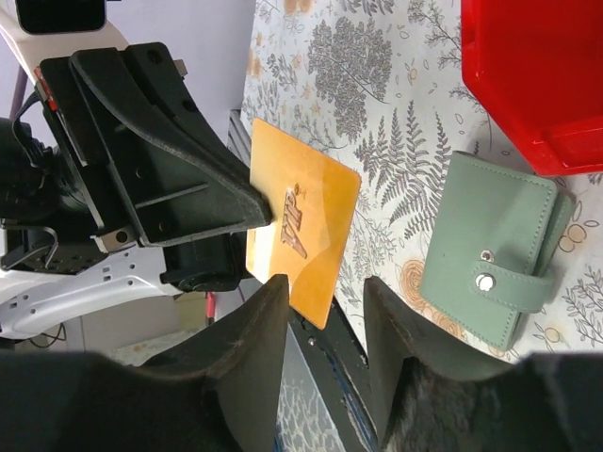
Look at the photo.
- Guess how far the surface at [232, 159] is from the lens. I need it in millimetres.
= 190
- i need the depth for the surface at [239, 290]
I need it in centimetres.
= 77.4
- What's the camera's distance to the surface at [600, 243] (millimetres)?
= 186
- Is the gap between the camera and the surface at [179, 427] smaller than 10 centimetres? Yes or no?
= Yes.
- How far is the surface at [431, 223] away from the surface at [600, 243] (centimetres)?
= 11.9
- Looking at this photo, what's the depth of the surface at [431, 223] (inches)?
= 11.6
